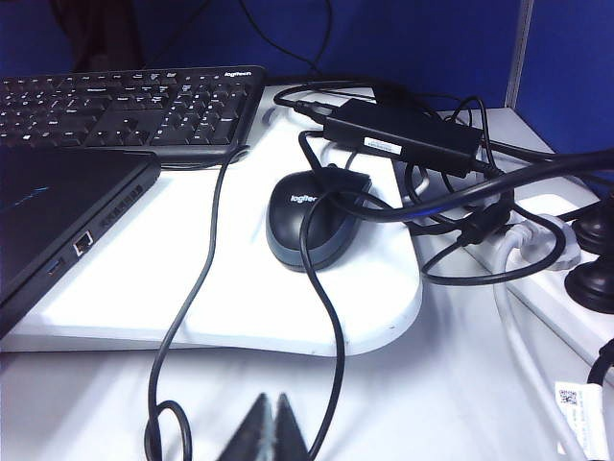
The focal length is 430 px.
For reaching the mouse at (333,228), does the keyboard at (188,115) go up or down in the picture?
down

right or left: where does the black laptop at (62,197) have to go to get to the mouse at (333,228)?
right

Should the robot move its gripper left or right to line up with the keyboard at (188,115)?
left

Looking at the mouse at (333,228), would the keyboard at (188,115) have to come closer to the camera or go farther from it to end up there?
closer

